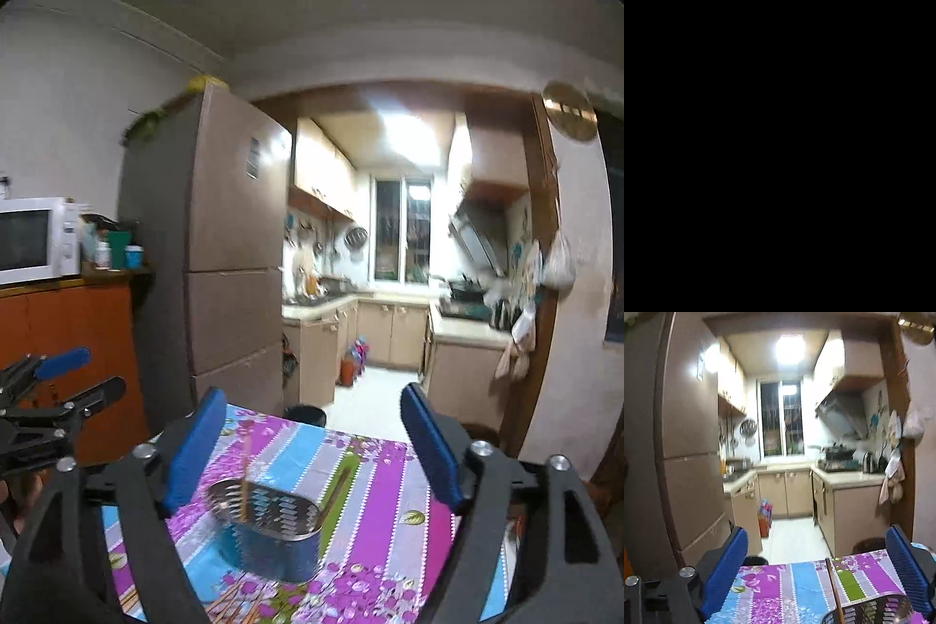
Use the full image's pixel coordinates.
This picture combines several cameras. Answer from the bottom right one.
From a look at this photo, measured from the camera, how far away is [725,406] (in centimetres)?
257.4

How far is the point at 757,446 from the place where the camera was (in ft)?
11.532

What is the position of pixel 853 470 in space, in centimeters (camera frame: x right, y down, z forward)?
(75.5, 3.1, 214.2)

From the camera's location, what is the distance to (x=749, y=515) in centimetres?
193.2

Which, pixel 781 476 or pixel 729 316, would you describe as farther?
pixel 781 476

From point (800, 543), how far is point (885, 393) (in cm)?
180.1

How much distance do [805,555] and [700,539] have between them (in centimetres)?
143.7

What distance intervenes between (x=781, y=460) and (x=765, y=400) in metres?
1.064

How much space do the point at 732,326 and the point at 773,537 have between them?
2.296m

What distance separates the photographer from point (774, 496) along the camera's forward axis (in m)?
3.148

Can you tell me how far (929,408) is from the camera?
1.277 meters

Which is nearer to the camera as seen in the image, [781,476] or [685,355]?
[685,355]

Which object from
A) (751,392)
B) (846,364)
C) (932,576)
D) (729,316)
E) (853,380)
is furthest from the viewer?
(751,392)

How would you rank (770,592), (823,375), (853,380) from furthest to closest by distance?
1. (823,375)
2. (853,380)
3. (770,592)

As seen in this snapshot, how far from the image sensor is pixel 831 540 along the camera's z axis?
6.215ft

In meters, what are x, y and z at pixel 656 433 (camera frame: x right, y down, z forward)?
(-0.461, -0.124, 0.695)

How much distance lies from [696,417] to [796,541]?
1906mm

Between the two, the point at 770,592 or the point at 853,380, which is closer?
the point at 770,592

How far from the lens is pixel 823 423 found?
3384 mm

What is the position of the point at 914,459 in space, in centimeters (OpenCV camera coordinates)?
(94.2, -6.3, 131.4)

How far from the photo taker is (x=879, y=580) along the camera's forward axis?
49.6 cm

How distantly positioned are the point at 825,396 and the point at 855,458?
0.818 m

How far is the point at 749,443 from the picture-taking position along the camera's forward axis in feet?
11.483
